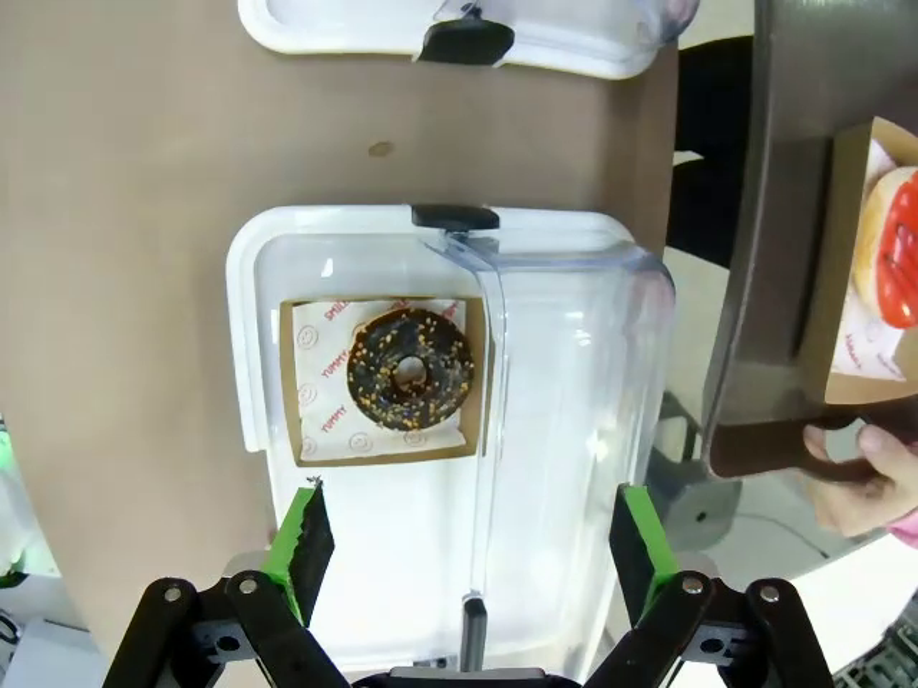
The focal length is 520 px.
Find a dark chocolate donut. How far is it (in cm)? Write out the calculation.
Position in the image: (409, 361)
Endpoints: (347, 369), (472, 369)
Size in the image = 472 - 347 = 125 px
Real size ≈ 9.1 cm
Distance = focal length × real size / size in the image = 520 × 9.1 / 125 = 37.9 cm
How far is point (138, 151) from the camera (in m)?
0.306
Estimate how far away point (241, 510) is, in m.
0.418
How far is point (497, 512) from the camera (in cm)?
46.7
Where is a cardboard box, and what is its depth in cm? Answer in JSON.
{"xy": [474, 412], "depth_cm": 40.0}
